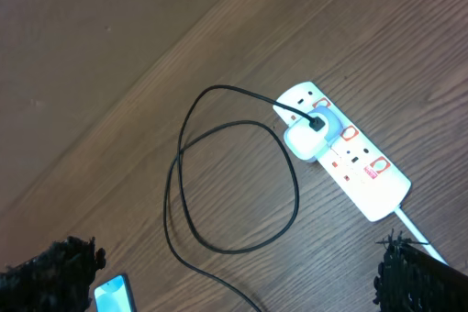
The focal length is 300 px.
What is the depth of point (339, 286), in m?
0.37
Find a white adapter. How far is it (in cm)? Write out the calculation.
Pixel: (373, 182)
Edges: (338, 184), (376, 146)
Apparent size = sqrt((376 - 338)^2 + (184 - 146)^2) = 54 px
True size: about 6.6 cm
Distance = focal length * true size / apparent size = 300 * 6.6 / 54 = 36.7 cm
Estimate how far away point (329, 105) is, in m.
0.40
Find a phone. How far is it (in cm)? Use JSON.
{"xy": [113, 297], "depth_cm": 49.5}
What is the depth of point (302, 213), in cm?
40.8
